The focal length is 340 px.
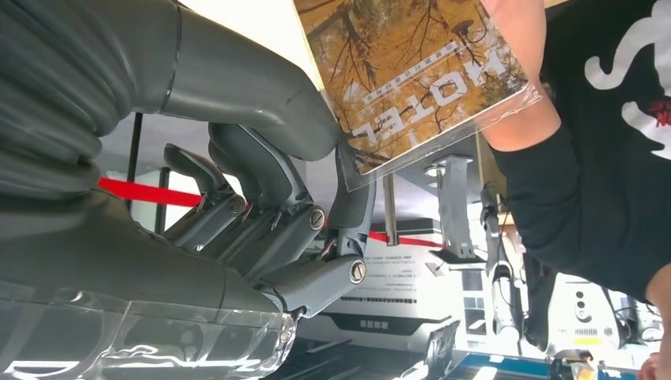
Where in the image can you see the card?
[412, 71]

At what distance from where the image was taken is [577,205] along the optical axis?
434 millimetres
